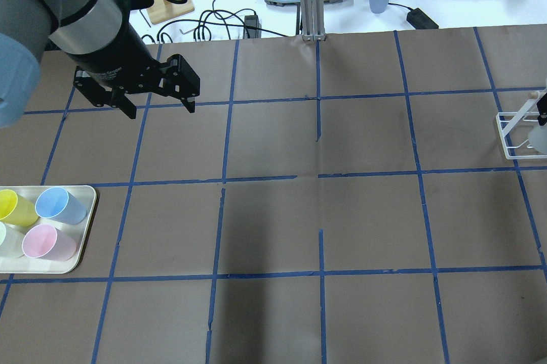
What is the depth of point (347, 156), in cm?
90.4
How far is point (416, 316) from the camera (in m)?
0.741
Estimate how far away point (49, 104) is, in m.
1.034
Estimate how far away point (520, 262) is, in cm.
77.3
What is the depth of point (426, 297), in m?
0.751
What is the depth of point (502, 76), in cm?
98.3
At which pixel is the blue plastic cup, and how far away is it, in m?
(55, 203), 0.849 m
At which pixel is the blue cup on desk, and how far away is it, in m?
(378, 6), 1.186 m
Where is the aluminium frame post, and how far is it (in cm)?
(312, 11), 97.0 cm
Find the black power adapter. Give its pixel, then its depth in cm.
(418, 19), 115.5 cm
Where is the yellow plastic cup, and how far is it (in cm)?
(4, 205), 84.4 cm
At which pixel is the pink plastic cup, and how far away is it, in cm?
(41, 241), 81.1 cm
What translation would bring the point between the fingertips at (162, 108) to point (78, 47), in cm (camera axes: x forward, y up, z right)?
-18.4, 2.4, -0.8
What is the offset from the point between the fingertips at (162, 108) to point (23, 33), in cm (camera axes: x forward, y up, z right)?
-28.6, -0.4, 1.9
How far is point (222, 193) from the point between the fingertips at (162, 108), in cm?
36.2
